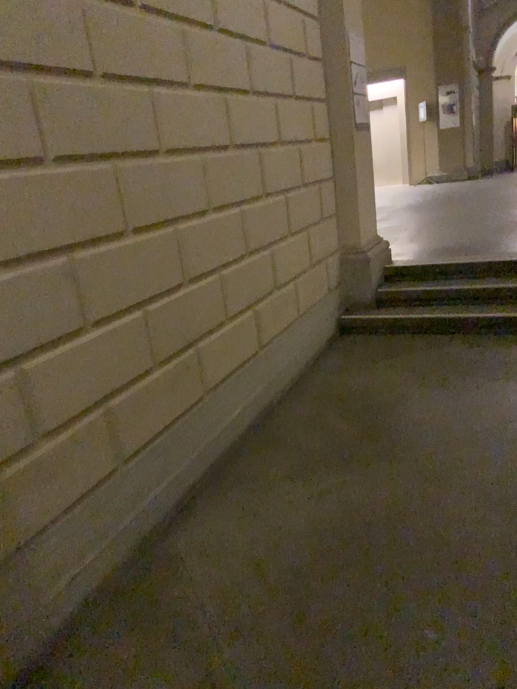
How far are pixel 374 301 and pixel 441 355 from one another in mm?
1045

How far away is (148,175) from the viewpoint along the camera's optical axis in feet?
7.60

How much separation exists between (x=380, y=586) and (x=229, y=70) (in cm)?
252

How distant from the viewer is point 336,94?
4531mm

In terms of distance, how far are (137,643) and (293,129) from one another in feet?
10.3

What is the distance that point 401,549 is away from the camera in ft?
6.69

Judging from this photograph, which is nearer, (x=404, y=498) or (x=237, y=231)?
(x=404, y=498)

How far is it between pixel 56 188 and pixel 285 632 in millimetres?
1573

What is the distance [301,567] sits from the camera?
201cm

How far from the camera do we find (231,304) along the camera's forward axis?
302cm

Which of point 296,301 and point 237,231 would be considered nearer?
point 237,231

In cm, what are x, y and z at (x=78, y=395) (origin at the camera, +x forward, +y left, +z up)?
(194, 61, -20)

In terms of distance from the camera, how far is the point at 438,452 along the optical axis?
2621 millimetres

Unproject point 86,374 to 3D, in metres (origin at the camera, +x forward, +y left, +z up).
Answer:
(1.98, 0.59, -0.13)

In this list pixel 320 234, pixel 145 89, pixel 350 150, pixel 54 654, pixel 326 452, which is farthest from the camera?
pixel 350 150

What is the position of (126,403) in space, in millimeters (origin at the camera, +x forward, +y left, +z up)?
(2191, 502, -256)

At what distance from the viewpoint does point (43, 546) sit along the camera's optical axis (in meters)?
1.80

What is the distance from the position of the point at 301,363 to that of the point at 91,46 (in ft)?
7.69

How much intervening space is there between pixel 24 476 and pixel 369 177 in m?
3.85

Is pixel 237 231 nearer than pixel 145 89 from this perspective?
No

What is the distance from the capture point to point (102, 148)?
2064mm

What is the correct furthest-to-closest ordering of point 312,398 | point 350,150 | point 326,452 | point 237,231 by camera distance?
point 350,150, point 312,398, point 237,231, point 326,452

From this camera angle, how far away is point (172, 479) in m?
2.41
